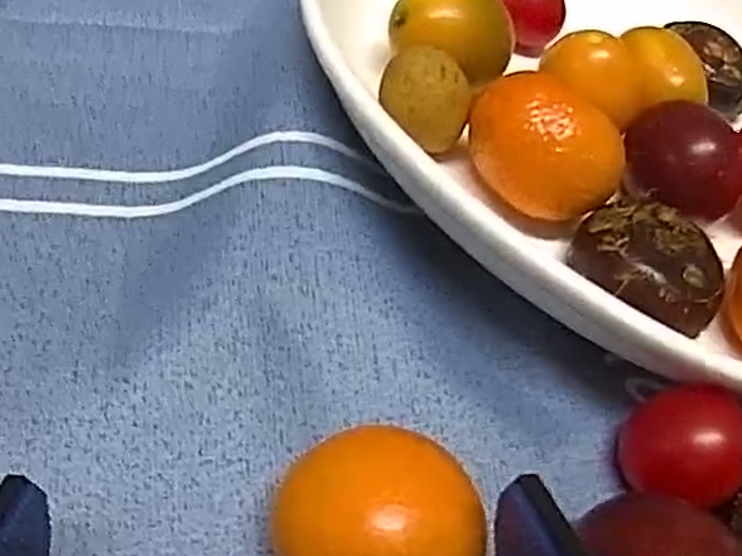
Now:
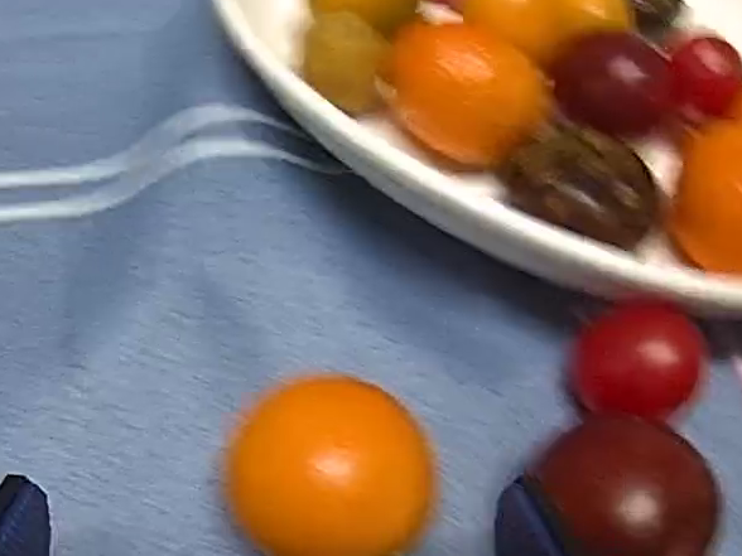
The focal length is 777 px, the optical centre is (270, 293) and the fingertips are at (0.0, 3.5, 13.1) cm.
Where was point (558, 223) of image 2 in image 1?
[624, 296]
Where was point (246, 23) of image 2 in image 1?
[333, 44]
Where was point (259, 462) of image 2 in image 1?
[308, 507]
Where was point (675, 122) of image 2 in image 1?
out of view
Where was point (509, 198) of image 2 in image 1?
[578, 263]
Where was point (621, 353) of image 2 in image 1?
[671, 434]
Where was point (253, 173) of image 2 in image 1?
[324, 201]
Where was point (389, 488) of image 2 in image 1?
[439, 550]
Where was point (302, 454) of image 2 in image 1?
[354, 506]
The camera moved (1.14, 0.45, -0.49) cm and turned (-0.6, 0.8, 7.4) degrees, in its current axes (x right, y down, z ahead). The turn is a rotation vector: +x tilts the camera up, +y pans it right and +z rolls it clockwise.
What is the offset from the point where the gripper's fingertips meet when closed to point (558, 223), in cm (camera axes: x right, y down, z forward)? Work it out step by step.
In image 1: (624, 296)
Lens distortion: too large to triangulate
Depth by eye ≈ 17.5 cm
Right of the camera ≈ 6.8 cm
Down from the camera ≈ -1.7 cm
From the fingertips = (right, down, depth) - fingertips = (6.8, -1.7, 17.5) - (0.0, 3.5, 13.1) = (6.8, -5.2, 4.4) cm
Would the fingertips close on that exact spot? no
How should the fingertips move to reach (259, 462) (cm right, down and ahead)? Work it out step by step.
In image 1: (308, 507)
Lens distortion: small
With the camera's turn undone = (308, 507) rotated by (0.6, -0.8, -7.4) degrees = (324, 492)
Shift in x = 324 - 259 = 65 px
Pixels from centre = 324 - 270 = 54 px
Depth = (focal length * move right - pixels from centre * move ahead) / shift = (777 * 1.14 - 54 * (-0.49)) / 65 = (885.78 - (-26.46)) / 65 = 912.24 / 65 = 14.0 cm
Right of the camera = (x - centre x) * depth / focal length = (259 - 270) * 14.0 / 777 = -0.2 cm
Down from the camera = (y - centre y) * depth / focal length = (462 - 293) * 14.0 / 777 = 3.0 cm
From the fingertips = (right, down, depth) - fingertips = (-0.2, 3.0, 14.0) - (0.0, 3.5, 13.1) = (-0.2, -0.5, 0.9) cm
Would the fingertips close on that exact spot? maybe
